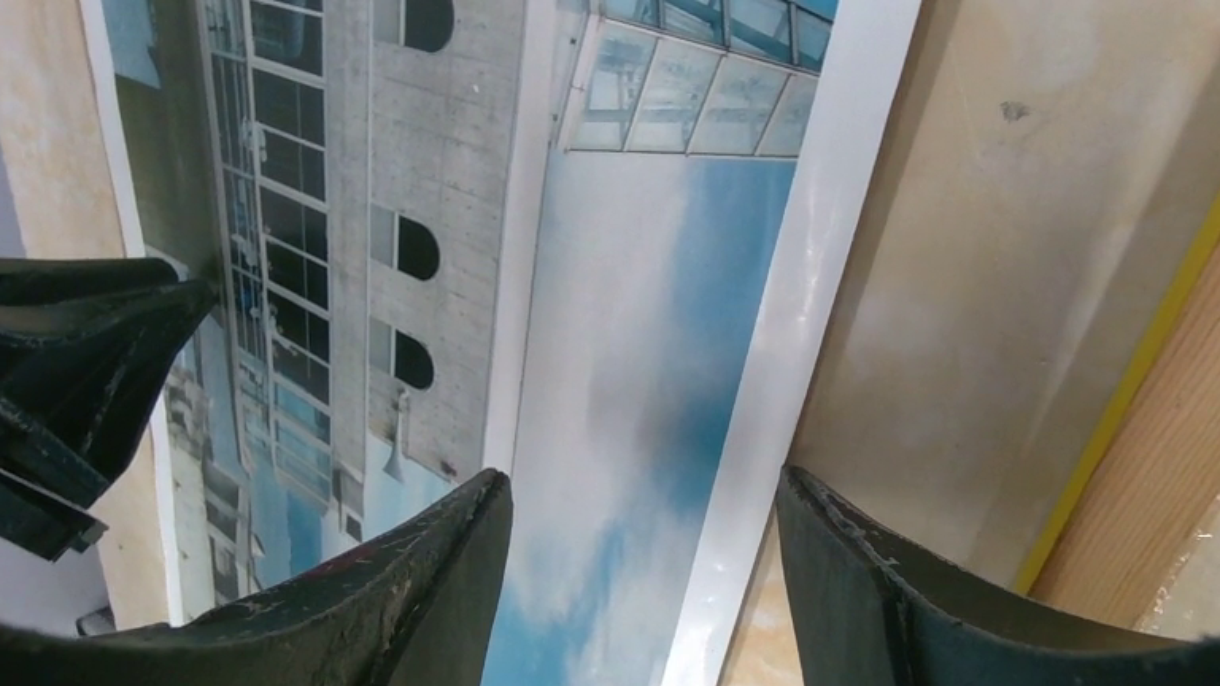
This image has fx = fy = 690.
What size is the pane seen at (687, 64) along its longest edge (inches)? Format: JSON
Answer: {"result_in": 0.8}
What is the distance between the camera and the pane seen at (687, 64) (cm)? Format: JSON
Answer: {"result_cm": 13.6}
